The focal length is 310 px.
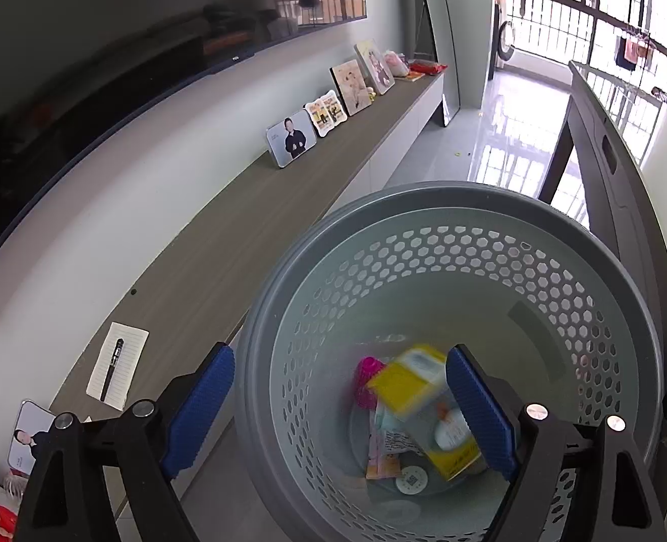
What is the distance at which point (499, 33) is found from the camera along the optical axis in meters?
1.966

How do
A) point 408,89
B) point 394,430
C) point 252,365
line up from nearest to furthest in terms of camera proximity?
point 252,365 < point 394,430 < point 408,89

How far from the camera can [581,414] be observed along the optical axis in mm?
165

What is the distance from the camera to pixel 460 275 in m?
0.264

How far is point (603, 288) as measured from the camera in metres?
0.159

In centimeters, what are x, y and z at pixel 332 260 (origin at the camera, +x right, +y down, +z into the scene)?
(-0.1, -0.7, 20.8)

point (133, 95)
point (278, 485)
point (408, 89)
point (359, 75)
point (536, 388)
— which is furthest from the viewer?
point (408, 89)

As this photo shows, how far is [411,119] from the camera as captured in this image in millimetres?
1103

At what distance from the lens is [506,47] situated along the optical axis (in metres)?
2.153

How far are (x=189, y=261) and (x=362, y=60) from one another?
3.264 feet

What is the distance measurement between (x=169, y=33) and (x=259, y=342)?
0.589 metres

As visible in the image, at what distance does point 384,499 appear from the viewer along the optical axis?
274 mm

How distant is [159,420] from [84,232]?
61.4cm

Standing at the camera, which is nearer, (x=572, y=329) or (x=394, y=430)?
(x=572, y=329)

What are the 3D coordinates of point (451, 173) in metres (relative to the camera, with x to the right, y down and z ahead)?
(0.575, -0.476, 1.382)

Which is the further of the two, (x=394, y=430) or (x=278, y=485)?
(x=394, y=430)

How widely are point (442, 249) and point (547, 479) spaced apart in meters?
0.219

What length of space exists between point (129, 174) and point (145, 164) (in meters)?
0.044

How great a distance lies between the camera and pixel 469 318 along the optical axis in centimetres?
28.4

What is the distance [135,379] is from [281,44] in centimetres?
94.0

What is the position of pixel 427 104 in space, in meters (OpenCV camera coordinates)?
(0.435, -0.776, 1.249)

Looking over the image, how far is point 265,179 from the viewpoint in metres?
0.793

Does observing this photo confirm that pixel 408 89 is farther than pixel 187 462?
Yes
